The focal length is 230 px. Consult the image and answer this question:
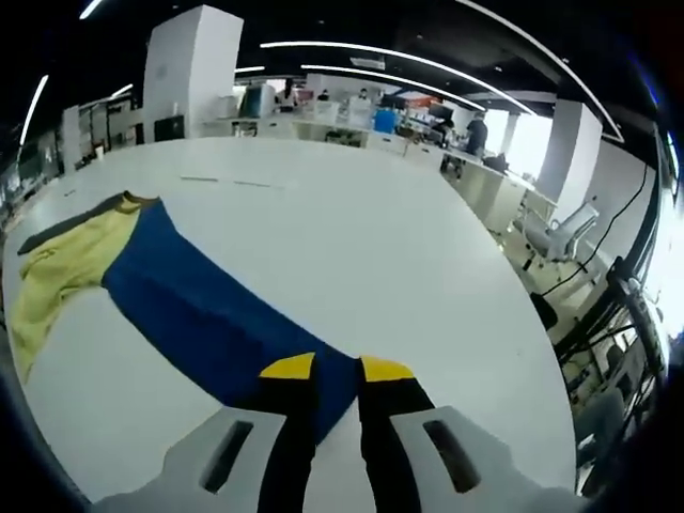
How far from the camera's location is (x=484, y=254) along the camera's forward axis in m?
0.331

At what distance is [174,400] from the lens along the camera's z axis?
109 millimetres

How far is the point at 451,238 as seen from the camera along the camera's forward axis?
35.5 cm

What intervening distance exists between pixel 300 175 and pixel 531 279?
6.916 feet

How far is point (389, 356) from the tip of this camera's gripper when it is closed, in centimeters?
6.2

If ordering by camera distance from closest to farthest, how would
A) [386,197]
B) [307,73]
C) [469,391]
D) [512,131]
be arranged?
[469,391]
[386,197]
[512,131]
[307,73]

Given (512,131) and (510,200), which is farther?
(512,131)

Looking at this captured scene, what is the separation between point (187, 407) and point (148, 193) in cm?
48.1

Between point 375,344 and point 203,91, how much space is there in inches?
132.14

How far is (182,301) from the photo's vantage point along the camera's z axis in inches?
6.93

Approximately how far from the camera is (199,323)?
16.5 cm

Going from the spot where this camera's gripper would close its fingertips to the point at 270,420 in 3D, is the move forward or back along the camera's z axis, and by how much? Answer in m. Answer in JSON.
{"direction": "back", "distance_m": 0.070}

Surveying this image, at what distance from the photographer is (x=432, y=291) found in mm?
243

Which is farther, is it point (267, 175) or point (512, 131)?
point (512, 131)

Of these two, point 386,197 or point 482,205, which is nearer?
point 386,197

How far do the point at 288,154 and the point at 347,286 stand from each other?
589 millimetres

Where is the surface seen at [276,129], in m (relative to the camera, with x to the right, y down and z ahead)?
(-0.640, -1.351, 2.059)

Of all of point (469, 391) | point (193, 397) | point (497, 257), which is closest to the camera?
point (193, 397)

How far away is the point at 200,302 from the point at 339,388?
144mm

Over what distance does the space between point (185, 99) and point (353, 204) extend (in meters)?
2.999

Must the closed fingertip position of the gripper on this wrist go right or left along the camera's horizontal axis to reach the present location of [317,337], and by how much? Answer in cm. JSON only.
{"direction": "left", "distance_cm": 2.7}

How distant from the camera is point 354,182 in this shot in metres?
0.509

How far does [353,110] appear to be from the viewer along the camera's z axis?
1.972m

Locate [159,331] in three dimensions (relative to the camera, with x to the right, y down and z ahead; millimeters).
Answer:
(-157, 66, 148)

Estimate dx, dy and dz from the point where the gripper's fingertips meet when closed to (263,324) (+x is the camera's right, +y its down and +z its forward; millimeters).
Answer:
(-74, 1, 52)

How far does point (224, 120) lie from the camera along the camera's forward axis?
200.8 cm

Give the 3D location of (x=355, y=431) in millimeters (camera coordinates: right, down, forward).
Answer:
(12, 117, 120)
